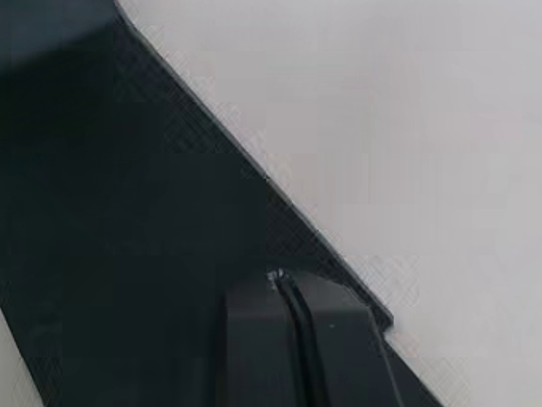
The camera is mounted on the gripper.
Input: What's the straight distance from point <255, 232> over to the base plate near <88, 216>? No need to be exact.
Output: 0.03 m
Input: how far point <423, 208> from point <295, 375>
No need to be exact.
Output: 0.07 m
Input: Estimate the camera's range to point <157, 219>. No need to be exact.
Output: 0.11 m
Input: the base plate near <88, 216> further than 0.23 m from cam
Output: No
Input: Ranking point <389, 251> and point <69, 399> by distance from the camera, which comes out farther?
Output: Point <389, 251>
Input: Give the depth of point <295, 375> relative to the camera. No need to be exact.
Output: 0.06 m
